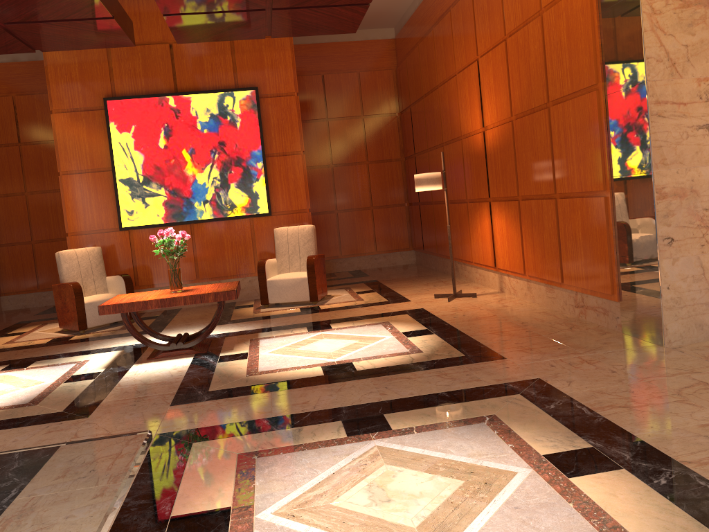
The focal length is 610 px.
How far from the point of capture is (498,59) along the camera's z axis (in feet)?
20.7

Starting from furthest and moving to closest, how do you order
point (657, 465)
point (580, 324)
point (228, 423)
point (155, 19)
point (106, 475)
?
point (155, 19) > point (580, 324) > point (228, 423) > point (657, 465) > point (106, 475)

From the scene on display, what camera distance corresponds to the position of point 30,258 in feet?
33.0

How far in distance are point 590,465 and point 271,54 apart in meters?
7.05

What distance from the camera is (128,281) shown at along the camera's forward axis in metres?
7.51

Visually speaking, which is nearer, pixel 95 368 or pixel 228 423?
pixel 228 423

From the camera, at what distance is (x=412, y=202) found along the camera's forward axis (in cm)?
1063

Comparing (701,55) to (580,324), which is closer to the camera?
(701,55)

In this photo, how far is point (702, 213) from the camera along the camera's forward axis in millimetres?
4173

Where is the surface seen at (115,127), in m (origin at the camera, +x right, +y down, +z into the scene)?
(-3.12, -1.49, 8.00)

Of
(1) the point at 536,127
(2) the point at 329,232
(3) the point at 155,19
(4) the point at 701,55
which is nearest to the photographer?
(4) the point at 701,55

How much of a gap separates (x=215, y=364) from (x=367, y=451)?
2370 mm

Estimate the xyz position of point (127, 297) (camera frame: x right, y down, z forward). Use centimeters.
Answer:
(-208, 51, 561)

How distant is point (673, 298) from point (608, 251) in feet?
2.09

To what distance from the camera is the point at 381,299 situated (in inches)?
291

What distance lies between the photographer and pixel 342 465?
9.20 ft

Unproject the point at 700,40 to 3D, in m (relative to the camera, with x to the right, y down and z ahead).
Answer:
(2.32, -1.35, 4.11)

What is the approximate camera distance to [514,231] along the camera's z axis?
638cm

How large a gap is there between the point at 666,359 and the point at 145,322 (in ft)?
18.8

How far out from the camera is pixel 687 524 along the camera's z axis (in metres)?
2.07

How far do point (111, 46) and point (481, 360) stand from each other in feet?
18.5

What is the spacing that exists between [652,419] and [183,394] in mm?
2896

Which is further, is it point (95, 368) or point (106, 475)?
point (95, 368)
